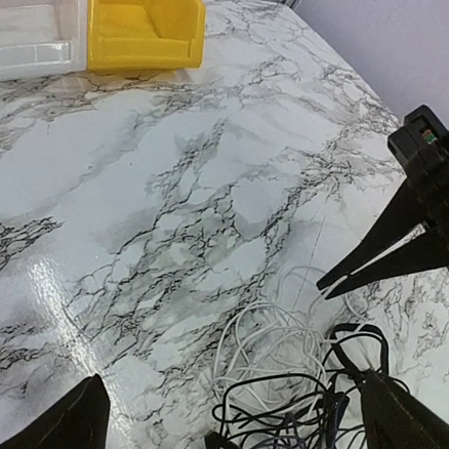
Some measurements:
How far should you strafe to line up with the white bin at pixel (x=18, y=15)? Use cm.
About 25.0 centimetres to the left.
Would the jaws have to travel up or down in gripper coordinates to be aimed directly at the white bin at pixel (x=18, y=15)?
In the end effector's frame, the vertical direction toward the white bin at pixel (x=18, y=15) is up.
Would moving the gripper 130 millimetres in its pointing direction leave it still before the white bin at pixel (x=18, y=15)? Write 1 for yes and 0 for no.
1
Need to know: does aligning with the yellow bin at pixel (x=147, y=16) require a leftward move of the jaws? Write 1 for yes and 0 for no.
1
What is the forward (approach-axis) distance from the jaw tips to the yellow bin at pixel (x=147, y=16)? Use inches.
That'd be 15.7 inches.
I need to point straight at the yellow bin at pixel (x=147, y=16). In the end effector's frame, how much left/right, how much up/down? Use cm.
Go 11.3 centimetres to the left and 16.2 centimetres up.
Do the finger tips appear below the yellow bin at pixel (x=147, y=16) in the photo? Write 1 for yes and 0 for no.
1.
